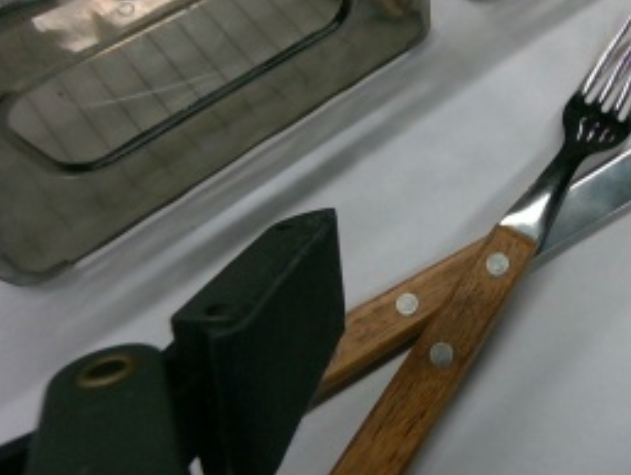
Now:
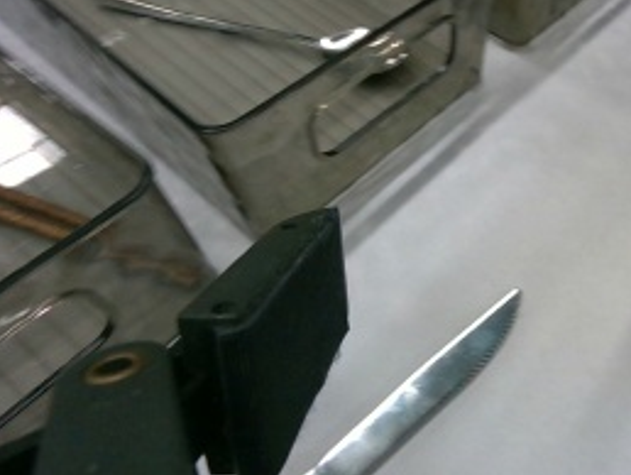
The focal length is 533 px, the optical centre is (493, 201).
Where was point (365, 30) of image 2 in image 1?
out of view
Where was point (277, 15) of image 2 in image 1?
out of view
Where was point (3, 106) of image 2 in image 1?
out of view
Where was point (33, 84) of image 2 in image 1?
out of view
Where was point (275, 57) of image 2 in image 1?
out of view
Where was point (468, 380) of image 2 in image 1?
out of view
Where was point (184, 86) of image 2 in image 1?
out of view
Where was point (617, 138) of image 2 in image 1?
out of view
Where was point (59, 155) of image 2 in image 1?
out of view
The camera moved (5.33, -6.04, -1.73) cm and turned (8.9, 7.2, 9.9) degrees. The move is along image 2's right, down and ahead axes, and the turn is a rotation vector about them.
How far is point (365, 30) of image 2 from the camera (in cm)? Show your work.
Match in image 1: out of view, so can't triangulate
Depth by eye ≈ 30.5 cm
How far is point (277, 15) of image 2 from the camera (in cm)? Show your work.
Match in image 1: out of view, so can't triangulate
Depth by eye ≈ 31.1 cm
